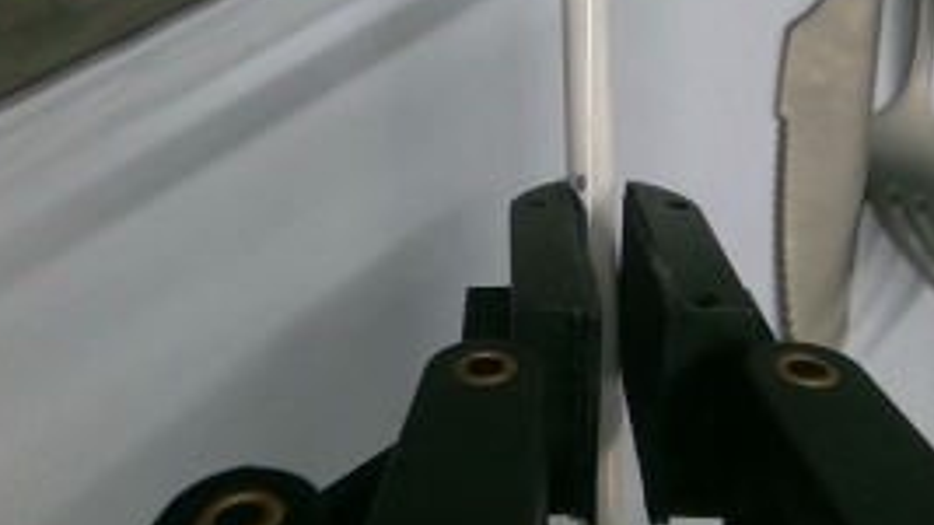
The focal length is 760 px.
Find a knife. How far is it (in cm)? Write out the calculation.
Pixel: (827, 113)
Endpoints: (785, 53), (872, 63)
Size in pixels = sqrt((872 - 785)^2 + (63 - 53)^2) = 88 px
Actual size: about 2.0 cm
Depth = focal length * actual size / size in pixels = 760 * 2.0 / 88 = 17.3 cm
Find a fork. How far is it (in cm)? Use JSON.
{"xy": [928, 131], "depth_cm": 17.2}
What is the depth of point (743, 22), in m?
0.179
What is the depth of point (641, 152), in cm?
16.1
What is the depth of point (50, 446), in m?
0.122
